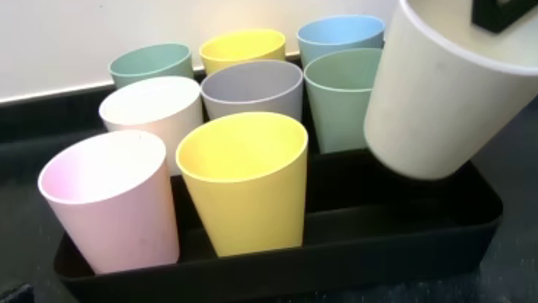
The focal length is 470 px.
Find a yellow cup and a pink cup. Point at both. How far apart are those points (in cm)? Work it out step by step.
Yellow cup: at (240, 156), depth ≈ 31.9 cm
Pink cup: at (92, 166), depth ≈ 31.6 cm
Gap in the image plane ≈ 10.0 cm
Depth gap = 31.9 - 31.6 = 0.3 cm
Straight-line distance = sqrt(gap in the image plane^2 + depth gap^2) = sqrt(10.0^2 + 0.3^2) = 10.0 cm
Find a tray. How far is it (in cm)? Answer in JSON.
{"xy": [383, 245], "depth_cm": 26.0}
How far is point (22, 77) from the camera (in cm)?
51.1
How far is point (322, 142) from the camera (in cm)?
37.5
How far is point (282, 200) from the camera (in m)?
0.265
